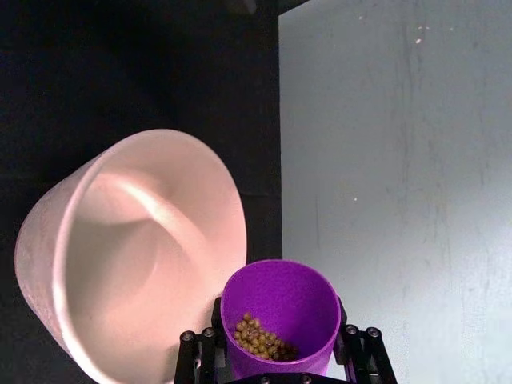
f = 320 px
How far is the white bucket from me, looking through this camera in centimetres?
22.1 cm
